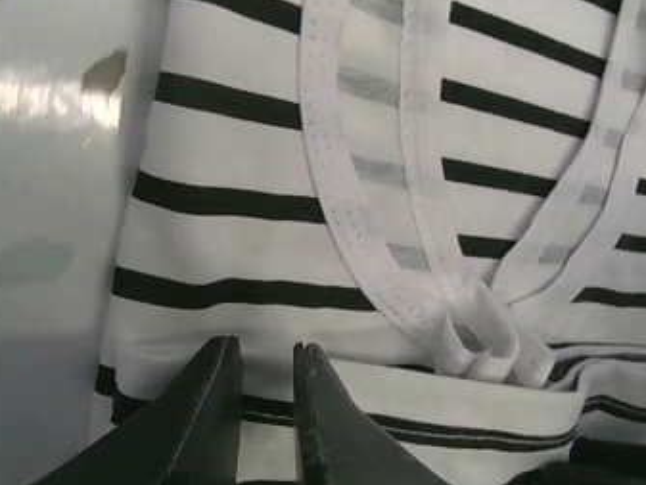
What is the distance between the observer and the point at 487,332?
7.57 inches

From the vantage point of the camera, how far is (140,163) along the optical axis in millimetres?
137

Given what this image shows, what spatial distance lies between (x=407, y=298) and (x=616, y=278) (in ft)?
0.287

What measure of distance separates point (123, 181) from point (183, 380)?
0.041 meters

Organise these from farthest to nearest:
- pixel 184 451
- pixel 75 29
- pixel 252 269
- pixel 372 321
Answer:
1. pixel 372 321
2. pixel 252 269
3. pixel 75 29
4. pixel 184 451

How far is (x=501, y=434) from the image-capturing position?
0.638 ft

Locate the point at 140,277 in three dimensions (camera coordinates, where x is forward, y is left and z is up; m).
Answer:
(0.139, 0.034, -0.006)

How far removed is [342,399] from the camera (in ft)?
0.360

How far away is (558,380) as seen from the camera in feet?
0.692

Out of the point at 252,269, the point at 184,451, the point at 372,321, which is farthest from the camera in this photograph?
the point at 372,321

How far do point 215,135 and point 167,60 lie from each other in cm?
1.6

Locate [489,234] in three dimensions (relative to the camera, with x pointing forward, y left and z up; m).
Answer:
(0.195, -0.043, 0.002)

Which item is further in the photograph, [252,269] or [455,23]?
[455,23]

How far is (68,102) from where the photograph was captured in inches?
5.04

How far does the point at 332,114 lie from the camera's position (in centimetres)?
15.8

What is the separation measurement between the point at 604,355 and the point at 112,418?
0.504 ft

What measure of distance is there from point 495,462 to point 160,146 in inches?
4.85

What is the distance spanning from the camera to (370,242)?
0.556 ft

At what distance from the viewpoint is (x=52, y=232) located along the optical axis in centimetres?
13.0

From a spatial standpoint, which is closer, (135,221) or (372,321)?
(135,221)

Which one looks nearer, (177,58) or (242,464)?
(177,58)

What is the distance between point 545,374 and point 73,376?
4.90 inches

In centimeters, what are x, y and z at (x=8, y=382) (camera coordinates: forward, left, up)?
(13.0, 5.5, -2.5)
